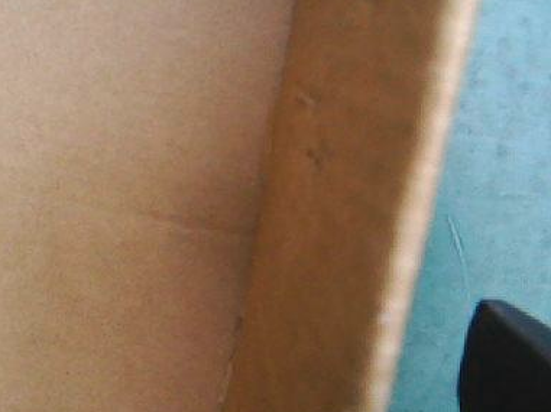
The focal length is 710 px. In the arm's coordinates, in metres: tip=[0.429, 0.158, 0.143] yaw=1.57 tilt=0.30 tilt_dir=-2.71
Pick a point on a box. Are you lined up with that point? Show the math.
Box: pixel (106, 106)
Where the gripper would land: (215, 273)
Error right in the picture ≈ -0.028 m
Error up in the picture ≈ 0.041 m
Picture right, in the arm's axes = (cos(yaw), sin(yaw)) = (cos(1.57), sin(1.57)) = (0.001, 1.000)
Picture up, in the arm's axes = (-sin(yaw), cos(yaw)) = (-1.000, 0.001)
Move = error right × picture right + error up × picture up = -0.028 × (0.001, 1.000) + 0.041 × (-1.000, 0.001) = (-0.041, -0.028) m
New position = tip + move = (0.429, 0.158) + (-0.041, -0.028) = (0.388, 0.130) m
Length of the move = √((-0.041)² + (-0.028)²) = 0.050 m
Lined up (within 0.02 m)? 0.050 ≥ 0.02, so no
